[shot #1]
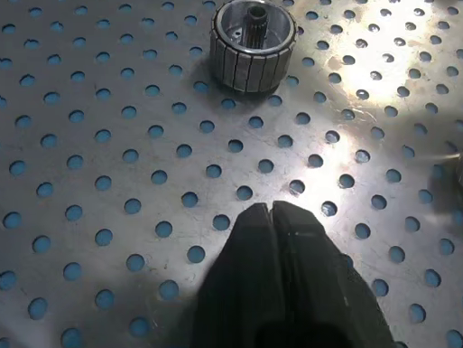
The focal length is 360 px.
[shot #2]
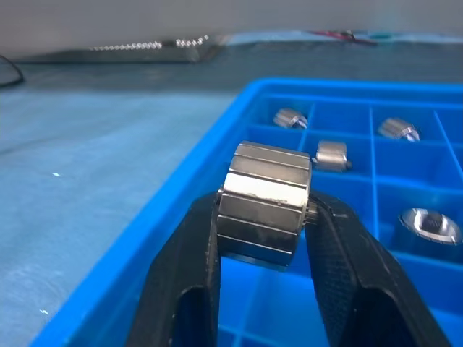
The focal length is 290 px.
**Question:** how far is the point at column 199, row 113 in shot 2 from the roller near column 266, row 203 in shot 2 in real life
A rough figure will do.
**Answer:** About 12 inches.

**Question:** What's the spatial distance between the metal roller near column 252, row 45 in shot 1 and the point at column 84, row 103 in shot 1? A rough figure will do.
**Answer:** roughly 3 inches

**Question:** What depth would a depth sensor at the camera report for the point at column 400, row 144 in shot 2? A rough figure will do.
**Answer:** Around 8 inches.

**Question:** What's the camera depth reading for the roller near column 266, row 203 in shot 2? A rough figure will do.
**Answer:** It's 3 inches away.

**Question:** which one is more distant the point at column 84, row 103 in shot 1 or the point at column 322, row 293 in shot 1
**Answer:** Farther: the point at column 84, row 103 in shot 1

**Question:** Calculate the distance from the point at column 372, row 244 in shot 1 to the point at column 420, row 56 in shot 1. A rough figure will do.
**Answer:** It's about 4 inches.

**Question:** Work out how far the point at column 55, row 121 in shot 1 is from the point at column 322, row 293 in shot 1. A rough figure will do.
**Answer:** I get 5 inches.

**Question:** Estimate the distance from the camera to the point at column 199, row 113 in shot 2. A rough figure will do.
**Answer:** Its depth is about 14 inches.

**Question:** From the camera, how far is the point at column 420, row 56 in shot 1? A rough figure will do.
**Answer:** About 7 inches from the camera.

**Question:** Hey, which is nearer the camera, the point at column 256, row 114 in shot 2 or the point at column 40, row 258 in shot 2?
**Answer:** The point at column 40, row 258 in shot 2 is nearer the lens.

